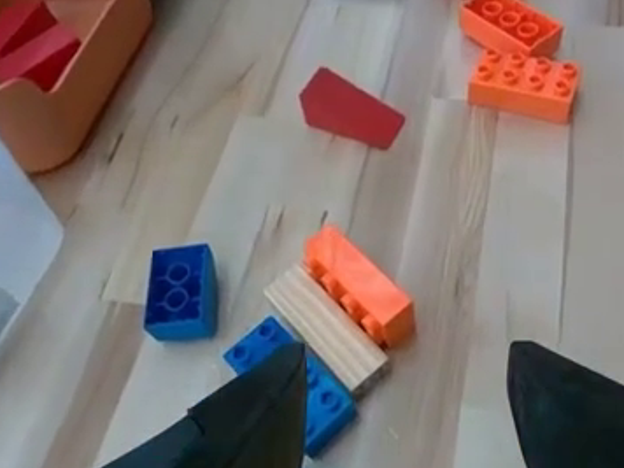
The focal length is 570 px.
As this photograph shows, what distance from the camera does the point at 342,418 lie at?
0.26 metres

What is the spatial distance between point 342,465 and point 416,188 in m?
0.17

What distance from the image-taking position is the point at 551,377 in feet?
0.28

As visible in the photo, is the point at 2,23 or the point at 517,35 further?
the point at 2,23

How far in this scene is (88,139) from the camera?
422 millimetres

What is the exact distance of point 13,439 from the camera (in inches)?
12.00

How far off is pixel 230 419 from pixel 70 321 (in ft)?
0.97

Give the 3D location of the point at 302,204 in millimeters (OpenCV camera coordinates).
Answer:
(-5, -18, 353)

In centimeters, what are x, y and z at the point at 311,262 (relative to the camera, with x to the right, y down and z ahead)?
(0.0, 1.5, 29.7)

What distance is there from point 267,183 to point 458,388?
17.6cm

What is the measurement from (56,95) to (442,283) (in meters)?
0.27

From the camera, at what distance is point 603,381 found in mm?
82

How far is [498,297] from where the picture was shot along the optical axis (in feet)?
0.96

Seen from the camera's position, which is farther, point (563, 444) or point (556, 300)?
point (556, 300)

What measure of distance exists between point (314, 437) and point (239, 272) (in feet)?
0.38

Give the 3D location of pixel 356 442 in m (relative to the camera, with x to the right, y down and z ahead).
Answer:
(0.022, 0.101, 0.268)

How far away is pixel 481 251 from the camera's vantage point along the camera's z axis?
31.1 centimetres

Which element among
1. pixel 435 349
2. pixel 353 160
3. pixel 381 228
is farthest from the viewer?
pixel 353 160

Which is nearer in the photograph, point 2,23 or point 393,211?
point 393,211

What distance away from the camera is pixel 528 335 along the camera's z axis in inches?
10.99

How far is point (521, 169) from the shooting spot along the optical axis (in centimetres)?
33.6

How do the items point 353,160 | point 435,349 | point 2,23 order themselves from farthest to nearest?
point 2,23 > point 353,160 > point 435,349

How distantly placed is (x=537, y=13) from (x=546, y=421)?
1.180 feet
